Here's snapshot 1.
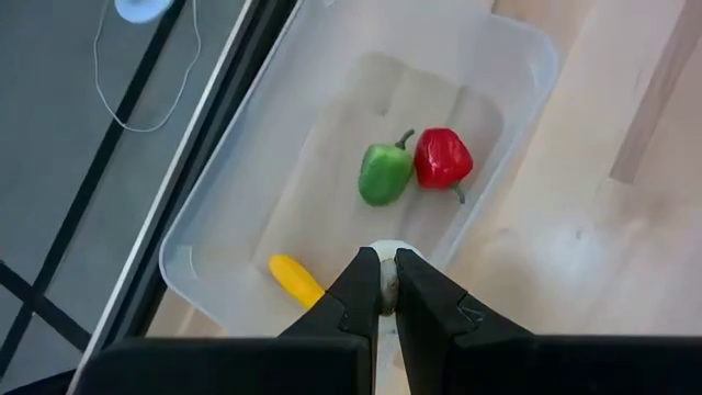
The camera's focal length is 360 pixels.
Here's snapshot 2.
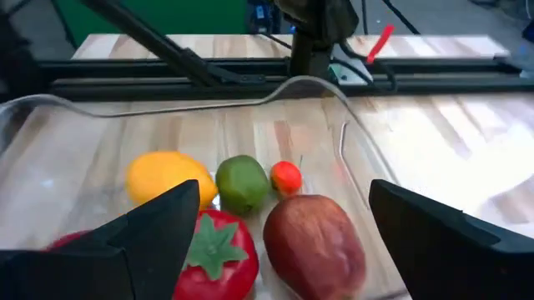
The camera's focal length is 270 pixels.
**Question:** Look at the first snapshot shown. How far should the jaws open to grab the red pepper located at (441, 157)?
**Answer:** 0.031 m

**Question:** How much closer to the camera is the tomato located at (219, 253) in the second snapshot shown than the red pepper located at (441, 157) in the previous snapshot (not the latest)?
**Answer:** 0.029 m

